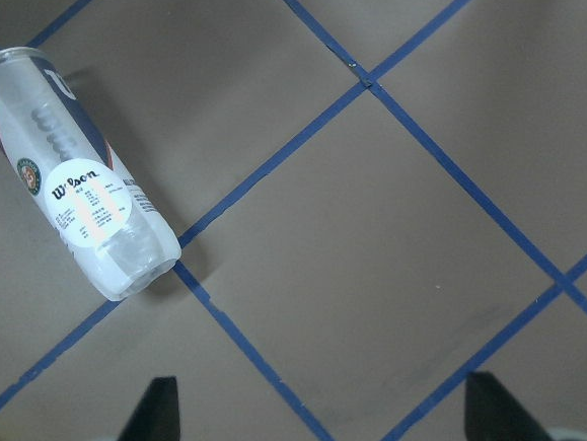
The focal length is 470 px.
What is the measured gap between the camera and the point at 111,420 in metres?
0.407

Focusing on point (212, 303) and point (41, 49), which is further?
point (41, 49)

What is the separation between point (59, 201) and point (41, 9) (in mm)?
221

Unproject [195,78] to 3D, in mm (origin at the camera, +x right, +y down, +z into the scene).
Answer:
(-91, -131, 432)

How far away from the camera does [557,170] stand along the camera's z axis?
411 millimetres

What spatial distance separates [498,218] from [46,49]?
44.4 centimetres

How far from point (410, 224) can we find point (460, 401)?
154 mm

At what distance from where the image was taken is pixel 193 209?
1.382 ft

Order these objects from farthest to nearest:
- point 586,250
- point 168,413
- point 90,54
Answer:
point 90,54 > point 586,250 > point 168,413

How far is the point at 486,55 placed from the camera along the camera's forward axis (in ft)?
1.388

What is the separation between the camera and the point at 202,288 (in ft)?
1.358

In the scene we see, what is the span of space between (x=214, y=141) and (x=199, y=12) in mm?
125

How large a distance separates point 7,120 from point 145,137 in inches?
4.38

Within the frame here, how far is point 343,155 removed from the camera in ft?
1.378

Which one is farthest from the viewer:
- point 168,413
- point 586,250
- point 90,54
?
point 90,54

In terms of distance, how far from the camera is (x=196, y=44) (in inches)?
17.13

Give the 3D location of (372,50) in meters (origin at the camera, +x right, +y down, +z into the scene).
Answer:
(0.072, -0.155, 0.428)

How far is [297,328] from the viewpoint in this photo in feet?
1.338

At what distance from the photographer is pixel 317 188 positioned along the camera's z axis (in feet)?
1.372

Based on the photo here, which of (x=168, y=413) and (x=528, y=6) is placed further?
(x=528, y=6)

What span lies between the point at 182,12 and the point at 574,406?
1.596ft

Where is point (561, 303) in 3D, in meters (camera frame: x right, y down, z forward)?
(0.225, 0.070, 0.402)

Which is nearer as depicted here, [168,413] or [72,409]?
[168,413]
